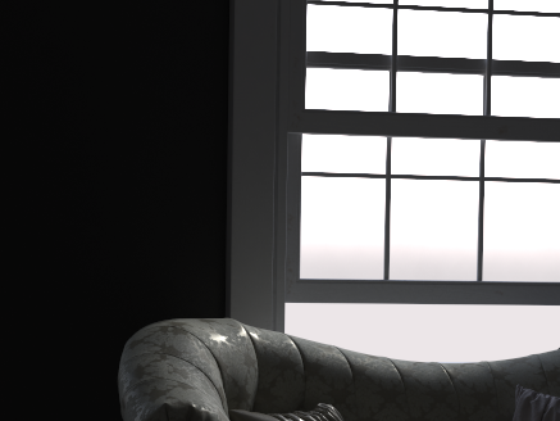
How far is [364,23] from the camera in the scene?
196 inches

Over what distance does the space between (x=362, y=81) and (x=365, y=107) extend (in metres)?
0.11

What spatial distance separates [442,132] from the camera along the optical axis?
499cm

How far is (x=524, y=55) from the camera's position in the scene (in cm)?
512

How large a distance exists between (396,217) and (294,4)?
101 cm

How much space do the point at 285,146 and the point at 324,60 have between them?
41 cm

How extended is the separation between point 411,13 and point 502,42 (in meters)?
0.43

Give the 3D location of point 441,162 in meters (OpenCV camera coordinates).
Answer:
(0.71, -0.21, 5.07)

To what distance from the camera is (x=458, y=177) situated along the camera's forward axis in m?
5.08

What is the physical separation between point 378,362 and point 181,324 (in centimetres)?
90

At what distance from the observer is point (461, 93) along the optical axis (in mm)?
5048

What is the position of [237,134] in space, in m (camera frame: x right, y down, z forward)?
(-0.18, -0.31, 4.78)

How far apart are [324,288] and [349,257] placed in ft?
0.59

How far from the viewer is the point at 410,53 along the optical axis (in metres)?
5.01

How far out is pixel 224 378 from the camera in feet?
12.6

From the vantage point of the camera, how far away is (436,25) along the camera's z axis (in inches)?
198

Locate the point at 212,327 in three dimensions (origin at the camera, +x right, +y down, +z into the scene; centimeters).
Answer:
(-24, 42, 403)

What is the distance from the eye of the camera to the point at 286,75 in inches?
191
